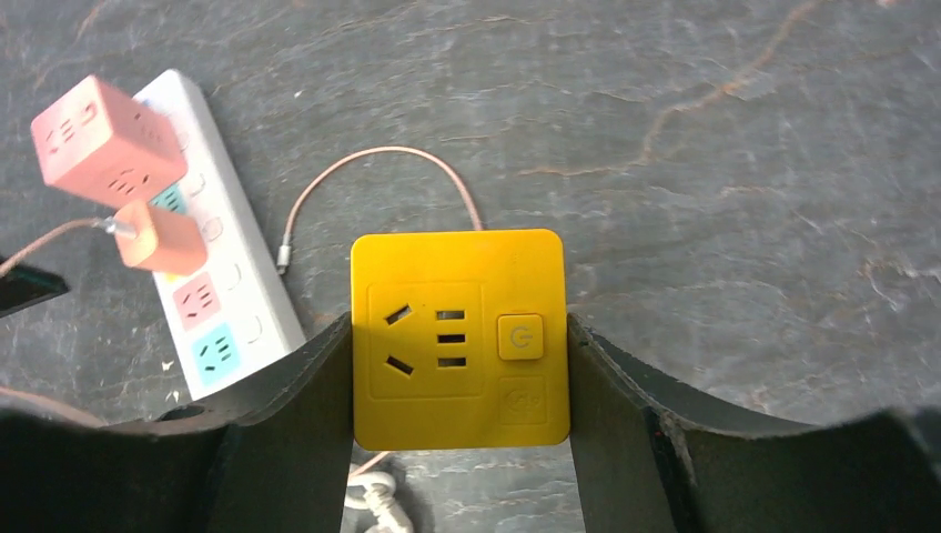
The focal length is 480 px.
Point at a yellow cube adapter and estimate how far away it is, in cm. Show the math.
Position in the image: (458, 293)
Edges: (455, 232), (462, 447)
Span in pixels = sqrt((462 - 455)^2 + (447 - 232)^2) = 215 px
True span: about 5.6 cm
Depth = focal length * true span / span in pixels = 480 * 5.6 / 215 = 12.5 cm
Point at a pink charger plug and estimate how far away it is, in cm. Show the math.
Position in the image: (112, 161)
Edges: (57, 187), (154, 111)
Span in pixels = sqrt((154 - 57)^2 + (187 - 111)^2) = 123 px
True span: about 8.2 cm
Depth = focal length * true span / span in pixels = 480 * 8.2 / 123 = 32.0 cm
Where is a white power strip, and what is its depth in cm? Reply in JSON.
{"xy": [233, 322], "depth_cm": 31.6}
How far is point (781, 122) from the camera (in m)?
0.28
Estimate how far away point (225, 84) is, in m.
0.41
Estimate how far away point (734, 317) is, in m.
0.26
